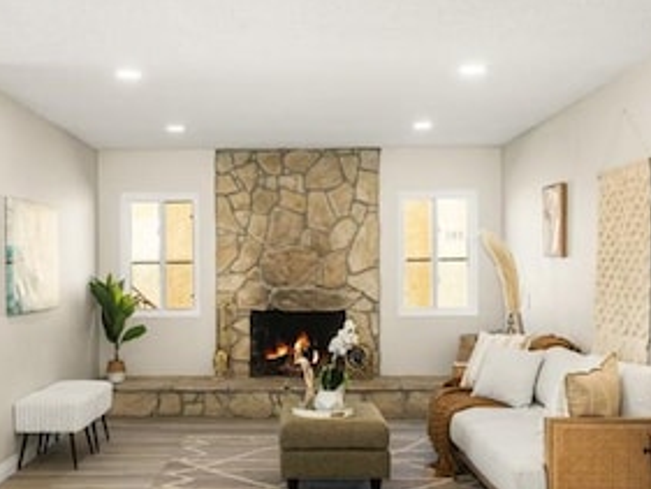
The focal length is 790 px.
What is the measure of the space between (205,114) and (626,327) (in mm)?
3321

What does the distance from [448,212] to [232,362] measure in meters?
2.63

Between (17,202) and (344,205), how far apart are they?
3468 millimetres

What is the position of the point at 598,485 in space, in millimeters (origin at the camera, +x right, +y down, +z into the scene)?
(1275, 1136, 3758)

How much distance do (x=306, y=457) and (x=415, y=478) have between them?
37.5 inches

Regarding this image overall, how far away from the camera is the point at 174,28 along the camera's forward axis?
379 cm

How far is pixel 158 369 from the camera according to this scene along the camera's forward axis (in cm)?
776

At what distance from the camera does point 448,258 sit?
8.02m

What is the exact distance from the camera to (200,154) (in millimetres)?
7861

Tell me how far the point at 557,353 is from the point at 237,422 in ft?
9.67

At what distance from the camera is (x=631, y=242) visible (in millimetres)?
4764

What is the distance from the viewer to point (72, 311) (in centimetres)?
667

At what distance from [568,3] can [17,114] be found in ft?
12.1

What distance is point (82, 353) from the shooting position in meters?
6.89

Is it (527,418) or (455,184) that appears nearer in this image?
(527,418)

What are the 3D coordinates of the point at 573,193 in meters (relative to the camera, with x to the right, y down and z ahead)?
(1.78, -0.36, 5.90)

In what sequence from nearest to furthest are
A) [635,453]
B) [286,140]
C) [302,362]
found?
[635,453], [302,362], [286,140]

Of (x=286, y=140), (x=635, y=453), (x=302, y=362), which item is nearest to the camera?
(x=635, y=453)

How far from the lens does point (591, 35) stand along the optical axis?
162 inches

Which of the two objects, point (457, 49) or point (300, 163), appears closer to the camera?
point (457, 49)

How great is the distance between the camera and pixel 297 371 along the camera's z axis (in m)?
7.63

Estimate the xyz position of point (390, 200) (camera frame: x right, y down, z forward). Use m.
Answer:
(0.63, -0.43, 7.95)

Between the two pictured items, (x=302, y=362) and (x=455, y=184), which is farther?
(x=455, y=184)
